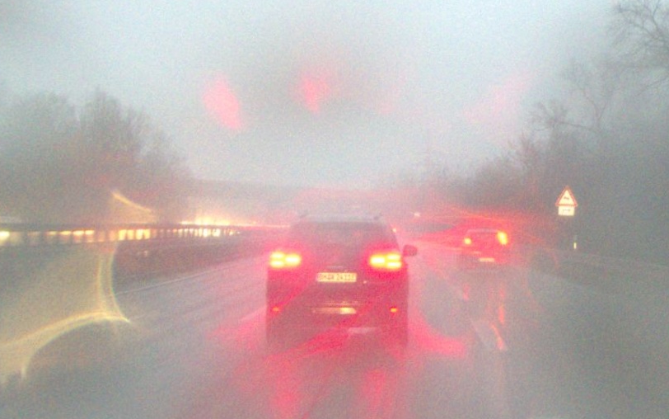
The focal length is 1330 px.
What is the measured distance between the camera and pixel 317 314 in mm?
15940

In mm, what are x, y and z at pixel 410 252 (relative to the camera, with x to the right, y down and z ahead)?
(913, 492, 15993)

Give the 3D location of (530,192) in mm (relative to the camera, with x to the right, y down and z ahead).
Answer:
(7389, -603, 50058)

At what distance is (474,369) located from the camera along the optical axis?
52.5ft

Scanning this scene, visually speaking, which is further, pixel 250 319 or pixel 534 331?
pixel 534 331

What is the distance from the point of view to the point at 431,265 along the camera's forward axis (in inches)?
628

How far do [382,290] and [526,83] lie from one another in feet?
115

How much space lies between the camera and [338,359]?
15859 mm

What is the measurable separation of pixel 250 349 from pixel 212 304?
26.7 inches

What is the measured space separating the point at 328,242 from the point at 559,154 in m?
35.0

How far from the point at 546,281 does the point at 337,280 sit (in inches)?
1377

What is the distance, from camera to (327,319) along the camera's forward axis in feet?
52.3

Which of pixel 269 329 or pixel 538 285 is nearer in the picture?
pixel 269 329

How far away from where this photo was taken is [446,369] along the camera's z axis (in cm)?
1593

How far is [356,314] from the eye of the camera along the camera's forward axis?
1589cm

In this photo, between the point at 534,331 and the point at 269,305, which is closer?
the point at 269,305

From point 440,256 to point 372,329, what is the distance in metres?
1.16

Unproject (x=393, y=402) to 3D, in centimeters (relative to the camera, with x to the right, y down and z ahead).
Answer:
(70, 217, 1582)

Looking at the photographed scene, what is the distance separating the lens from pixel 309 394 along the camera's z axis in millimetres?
15863

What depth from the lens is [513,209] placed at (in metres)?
50.2

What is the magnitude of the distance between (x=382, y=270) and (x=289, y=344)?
1.37 metres
